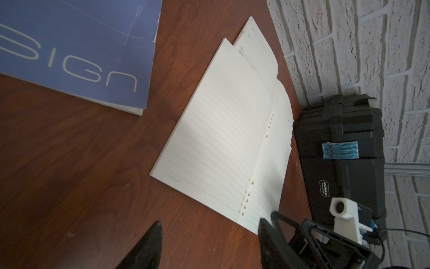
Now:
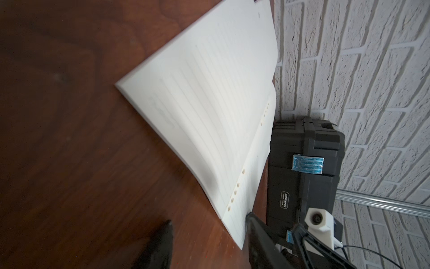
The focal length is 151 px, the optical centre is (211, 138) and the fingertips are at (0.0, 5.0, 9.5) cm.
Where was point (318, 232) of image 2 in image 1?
[343, 220]
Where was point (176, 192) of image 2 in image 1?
[193, 212]
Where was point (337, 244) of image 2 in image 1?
[365, 228]
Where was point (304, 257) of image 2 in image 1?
[314, 245]
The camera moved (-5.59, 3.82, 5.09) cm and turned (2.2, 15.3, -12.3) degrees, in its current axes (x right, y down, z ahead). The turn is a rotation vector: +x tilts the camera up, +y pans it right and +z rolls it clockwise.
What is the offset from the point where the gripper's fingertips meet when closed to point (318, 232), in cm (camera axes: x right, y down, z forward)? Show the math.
Same point in image 1: (343, 220)
Lens distortion: small
Corrected for the turn = (343, 220) rotated by (-2.2, -15.3, 12.3) degrees = (269, 233)
Disparity in x = 269 - 318 = -49 px
Pixels from centre = 269 - 211 = 58 px
Depth = (focal length * move right - pixels from centre * move ahead) / disparity = (151 * (-5.59) - 58 * 5.09) / (-49) = (-844.09 - 295.22) / (-49) = -1139.31 / (-49) = 23.3 cm
Right of the camera: about 16.5 cm
Down from the camera: about 13.7 cm
From the fingertips = (right, down, depth) - fingertips = (16.5, 13.7, 23.3) - (0.0, 5.0, 9.5) = (16.5, 8.7, 13.8) cm
Between the fingers? no
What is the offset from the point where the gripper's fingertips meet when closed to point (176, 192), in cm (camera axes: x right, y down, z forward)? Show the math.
Same point in image 1: (193, 212)
Lens distortion: small
Corrected for the turn = (193, 212) rotated by (-2.2, -15.3, 12.3) degrees = (131, 215)
Disparity in x = 131 - 176 = -45 px
Pixels from centre = 131 - 211 = -80 px
Depth = (focal length * move right - pixels from centre * move ahead) / disparity = (151 * (-5.59) - (-80) * 5.09) / (-45) = (-844.09 - (-407.2)) / (-45) = -436.89 / (-45) = 9.7 cm
Right of the camera: about -2.3 cm
Down from the camera: about 3.2 cm
From the fingertips = (right, down, depth) - fingertips = (-2.3, 3.2, 9.7) - (0.0, 5.0, 9.5) = (-2.3, -1.8, 0.2) cm
Between the fingers? maybe
